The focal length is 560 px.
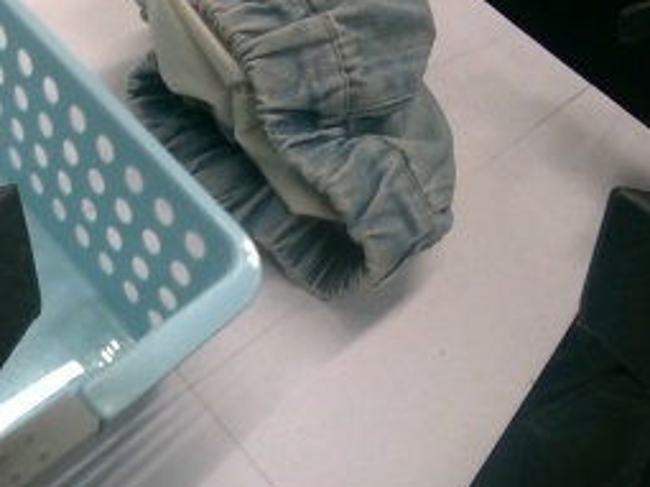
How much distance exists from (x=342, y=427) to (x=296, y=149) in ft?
0.40

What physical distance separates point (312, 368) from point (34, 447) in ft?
0.49

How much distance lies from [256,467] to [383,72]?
0.18m

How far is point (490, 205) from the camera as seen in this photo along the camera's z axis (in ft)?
1.27

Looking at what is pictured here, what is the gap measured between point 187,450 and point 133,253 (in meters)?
0.07

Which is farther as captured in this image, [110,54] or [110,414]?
[110,54]

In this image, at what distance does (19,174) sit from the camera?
21.5 centimetres

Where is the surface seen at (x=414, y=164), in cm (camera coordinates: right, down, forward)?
(4.0, -3.6, 26.1)

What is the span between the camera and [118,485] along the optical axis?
0.18 m

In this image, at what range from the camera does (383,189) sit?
246 millimetres

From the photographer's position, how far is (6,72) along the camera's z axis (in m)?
0.19

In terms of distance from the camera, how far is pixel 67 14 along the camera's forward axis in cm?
31.5

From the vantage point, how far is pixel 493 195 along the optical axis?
1.302 ft

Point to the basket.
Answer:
(105, 207)

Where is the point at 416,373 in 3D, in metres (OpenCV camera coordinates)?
(0.043, 0.063, 0.269)

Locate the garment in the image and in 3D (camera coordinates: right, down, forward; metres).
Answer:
[309,116], at (-0.008, -0.058, 0.254)

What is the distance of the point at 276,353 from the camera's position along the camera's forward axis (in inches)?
9.47

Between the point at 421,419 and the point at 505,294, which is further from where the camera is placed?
the point at 505,294

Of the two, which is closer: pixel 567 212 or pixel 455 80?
pixel 567 212
